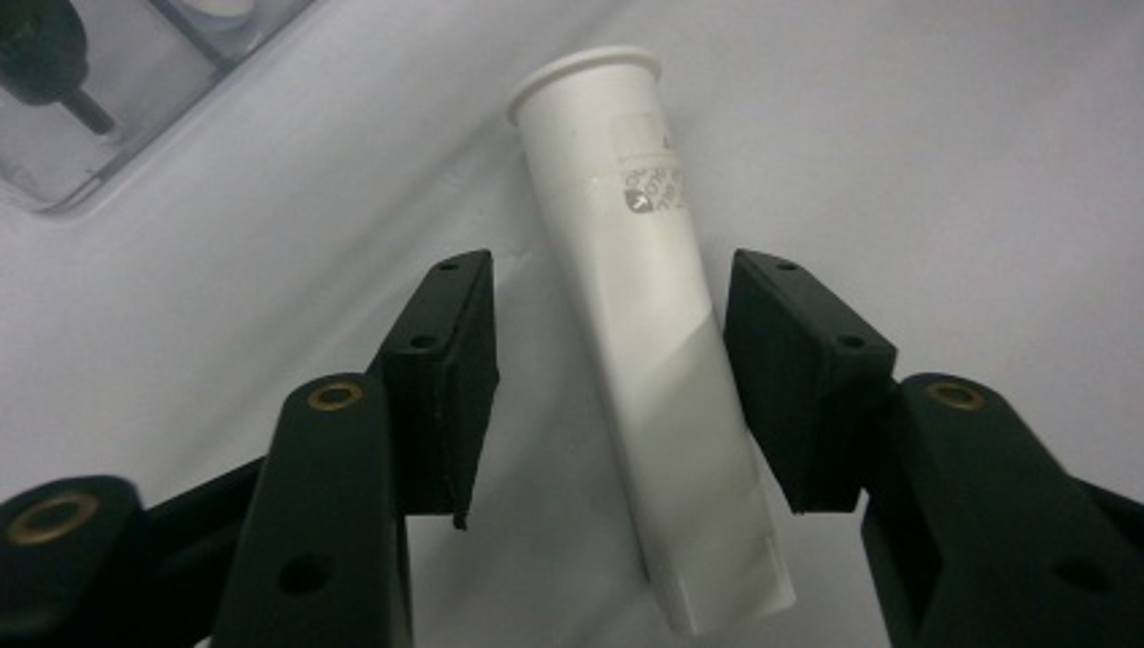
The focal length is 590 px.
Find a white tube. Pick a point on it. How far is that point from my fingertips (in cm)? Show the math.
Where the fingertips would meet: pixel (624, 335), depth ≈ 11.2 cm
White tube: pixel (586, 112), depth ≈ 9.0 cm
Forward = object depth - fingertip depth = 9.0 - 11.2 = -2.2 cm
Right of the fingertips ≈ -0.8 cm
Down from the fingertips ≈ -3.4 cm
Total distance = sqrt(forward^2 + right^2 + down^2) = sqrt((-2.2)^2 + (-0.8)^2 + (-3.4)^2) = 4.1 cm
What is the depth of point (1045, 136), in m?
0.119
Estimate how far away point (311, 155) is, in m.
0.110
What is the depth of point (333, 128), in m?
0.111
